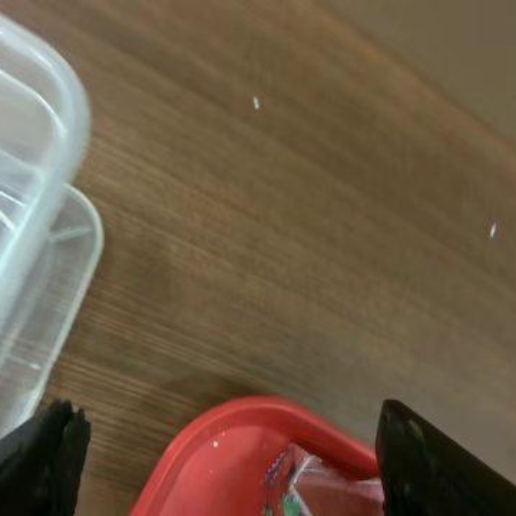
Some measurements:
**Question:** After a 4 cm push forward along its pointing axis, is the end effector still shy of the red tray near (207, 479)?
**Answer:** yep

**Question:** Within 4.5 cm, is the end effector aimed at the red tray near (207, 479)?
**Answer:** nope

